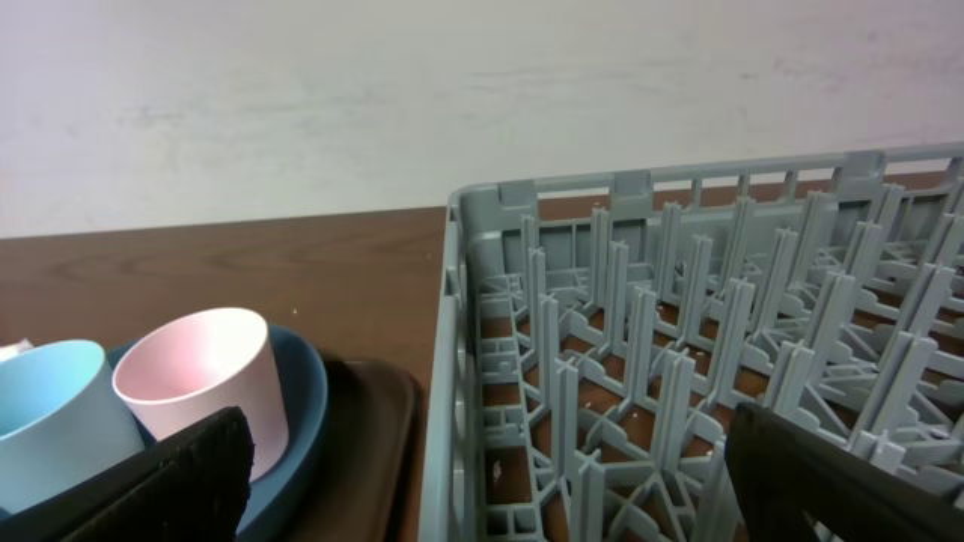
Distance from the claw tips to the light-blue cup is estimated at 241 mm.
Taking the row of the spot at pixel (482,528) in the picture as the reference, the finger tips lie above it.
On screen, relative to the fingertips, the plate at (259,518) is lower.
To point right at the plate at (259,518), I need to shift 100 mm left and 124 mm down.
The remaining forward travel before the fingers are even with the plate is 81 mm.
